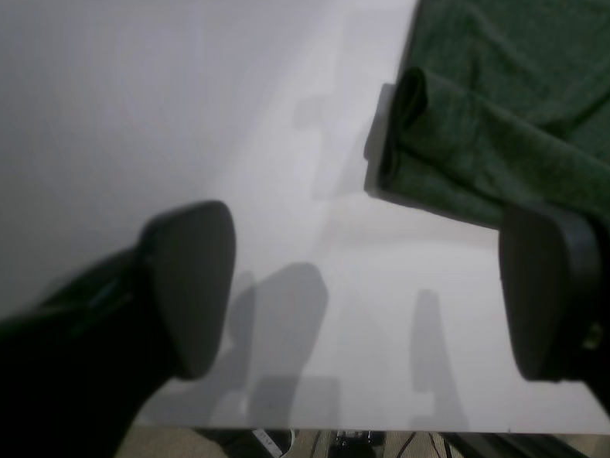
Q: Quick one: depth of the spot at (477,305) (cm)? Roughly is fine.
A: 20 cm
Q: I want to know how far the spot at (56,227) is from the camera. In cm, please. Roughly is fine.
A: 18 cm
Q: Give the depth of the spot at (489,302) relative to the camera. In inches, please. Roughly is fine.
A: 8 in
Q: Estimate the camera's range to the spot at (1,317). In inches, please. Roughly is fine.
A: 7 in
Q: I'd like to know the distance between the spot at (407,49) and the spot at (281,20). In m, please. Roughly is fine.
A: 0.06 m
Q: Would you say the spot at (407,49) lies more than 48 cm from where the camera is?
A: no
